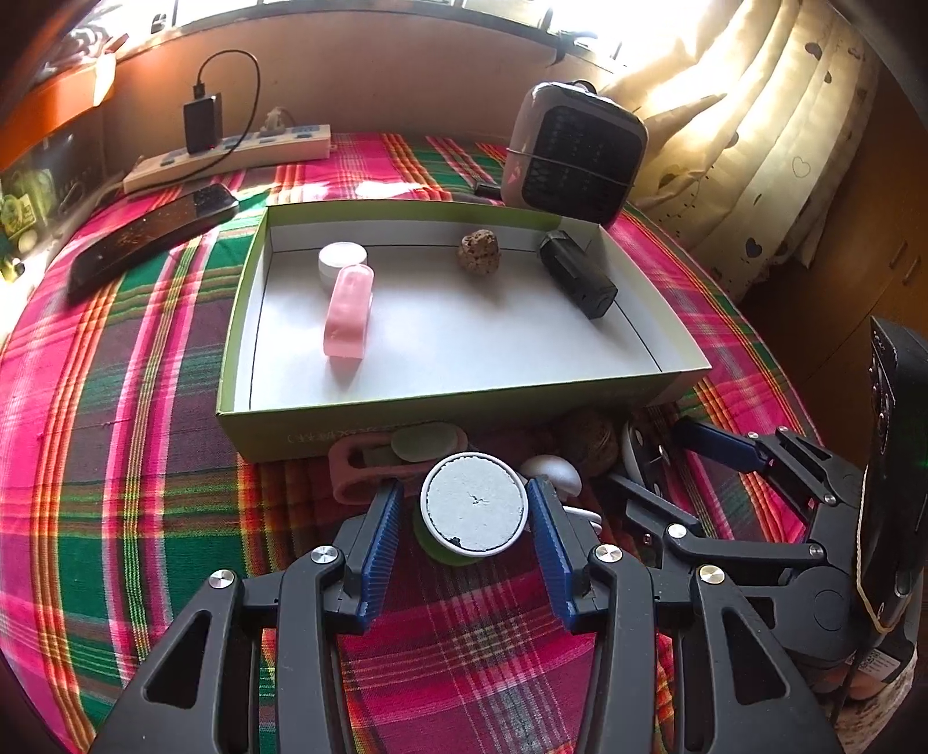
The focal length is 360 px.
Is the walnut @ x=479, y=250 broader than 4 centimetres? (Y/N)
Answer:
N.
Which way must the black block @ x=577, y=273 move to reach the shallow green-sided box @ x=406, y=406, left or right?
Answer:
left
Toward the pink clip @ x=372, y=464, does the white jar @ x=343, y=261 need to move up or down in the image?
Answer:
down
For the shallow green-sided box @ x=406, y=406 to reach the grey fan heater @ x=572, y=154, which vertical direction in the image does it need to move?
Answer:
up
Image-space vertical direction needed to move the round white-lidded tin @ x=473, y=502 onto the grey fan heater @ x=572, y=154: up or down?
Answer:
up
